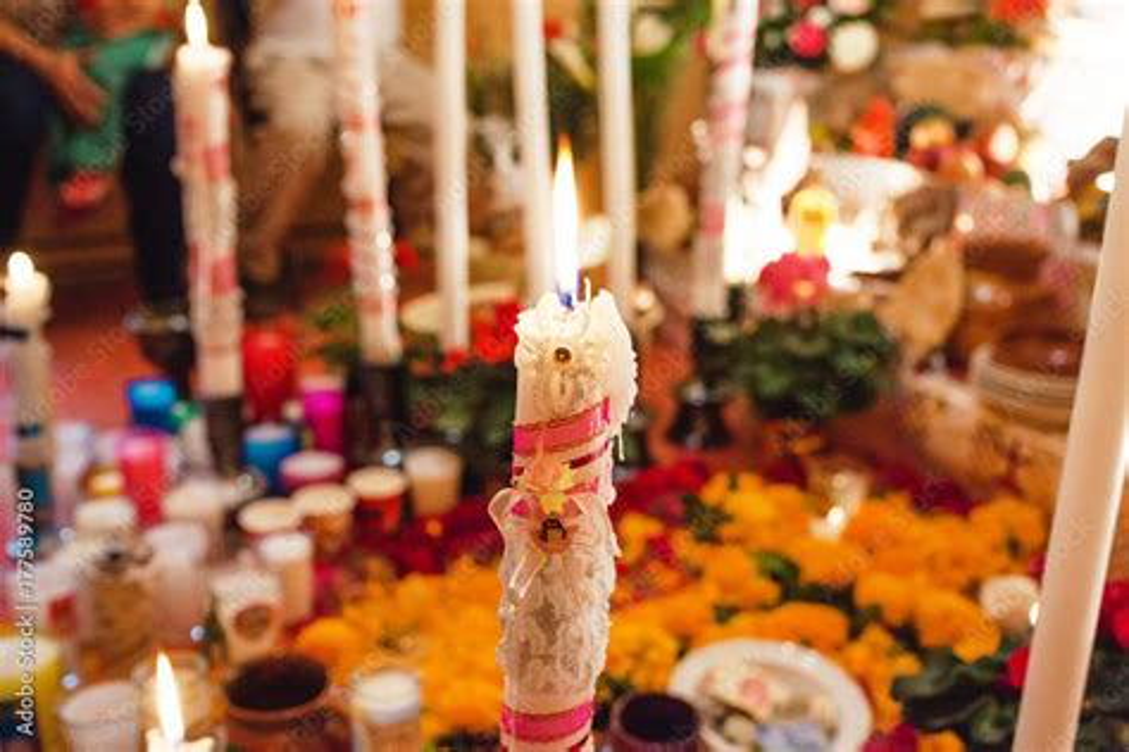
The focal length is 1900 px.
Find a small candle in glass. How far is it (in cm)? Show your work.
Location: (179, 579)
Endpoints: (177, 522), (182, 643)
Size in the image = √((182 − 177)² + (643 − 522)²) = 121 px
True size ≈ 8.7 cm
Distance from the camera = focal length × true size / size in the image = 1900 × 8.7 / 121 = 136.6 cm
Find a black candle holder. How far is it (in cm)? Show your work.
Location: (382, 412)
Endpoints: (382, 365), (382, 465)
Size in the image = 465 − 365 = 100 px
True size ≈ 8.1 cm
Distance from the camera = focal length × true size / size in the image = 1900 × 8.1 / 100 = 153.9 cm
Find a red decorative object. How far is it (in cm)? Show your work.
Location: (270, 370)
Endpoints: (267, 420), (270, 324)
Size in the image = √((270 − 267)² + (420 − 324)²) = 96 px
True size ≈ 8.1 cm
Distance from the camera = focal length × true size / size in the image = 1900 × 8.1 / 96 = 160.3 cm
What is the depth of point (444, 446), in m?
1.538
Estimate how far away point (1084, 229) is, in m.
1.648
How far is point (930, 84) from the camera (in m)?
2.086
